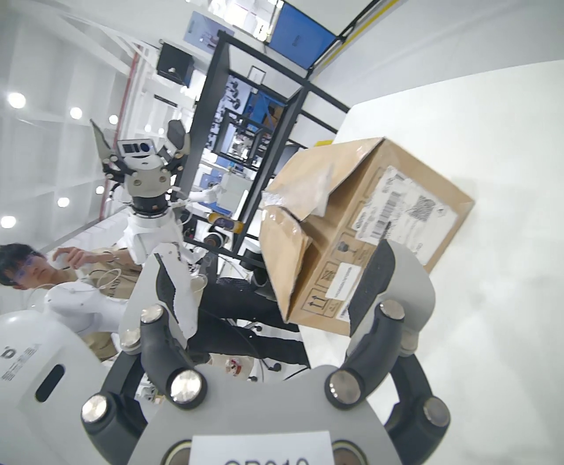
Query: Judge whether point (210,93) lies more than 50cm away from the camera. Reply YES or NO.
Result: YES
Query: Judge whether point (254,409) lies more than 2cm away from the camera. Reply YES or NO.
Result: YES
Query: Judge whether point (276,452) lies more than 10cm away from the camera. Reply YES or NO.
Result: NO
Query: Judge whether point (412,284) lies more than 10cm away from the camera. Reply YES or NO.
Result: NO
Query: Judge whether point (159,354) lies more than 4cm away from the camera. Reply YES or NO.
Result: YES
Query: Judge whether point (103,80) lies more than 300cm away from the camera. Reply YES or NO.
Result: YES
